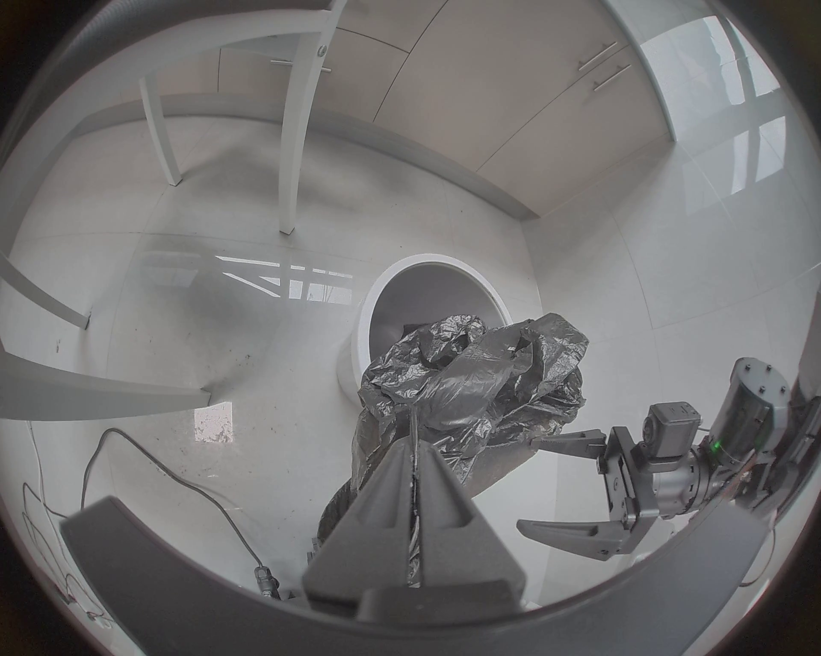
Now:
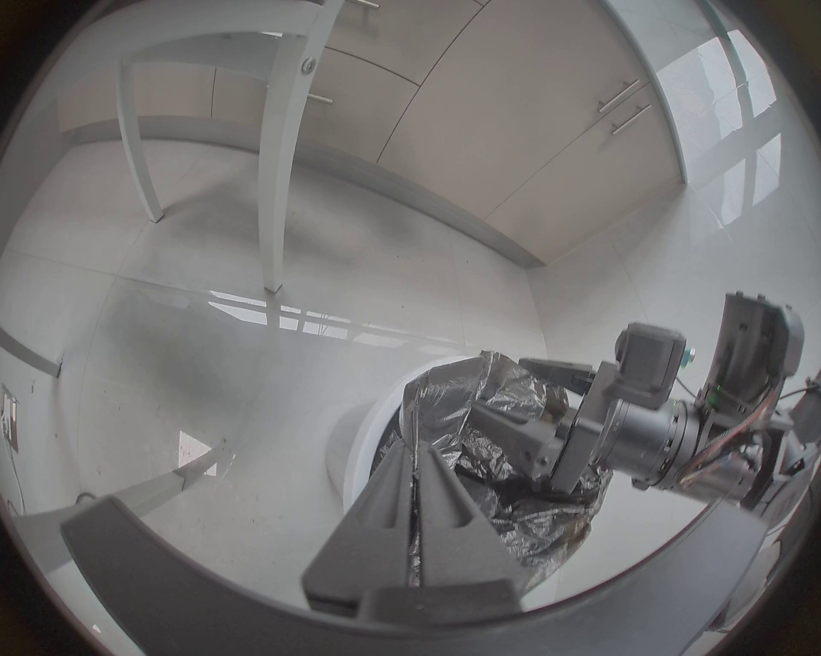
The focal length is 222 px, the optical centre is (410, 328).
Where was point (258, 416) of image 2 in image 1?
[278, 334]
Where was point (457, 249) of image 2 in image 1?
[452, 200]
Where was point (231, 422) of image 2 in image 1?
[254, 341]
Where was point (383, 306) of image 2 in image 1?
[384, 245]
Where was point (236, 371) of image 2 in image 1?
[258, 299]
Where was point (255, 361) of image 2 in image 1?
[274, 290]
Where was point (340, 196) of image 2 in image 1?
[340, 154]
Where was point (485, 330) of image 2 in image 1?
[479, 272]
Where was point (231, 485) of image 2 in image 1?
[253, 396]
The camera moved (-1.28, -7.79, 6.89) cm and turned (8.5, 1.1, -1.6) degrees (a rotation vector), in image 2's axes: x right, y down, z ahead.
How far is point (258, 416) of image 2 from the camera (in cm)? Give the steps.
Match in image 1: (278, 334)
Lens distortion: too large to triangulate
Estimated depth: about 29.2 cm
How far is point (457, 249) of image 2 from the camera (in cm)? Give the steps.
Match in image 1: (452, 200)
Lens distortion: too large to triangulate
Estimated depth: about 72.4 cm
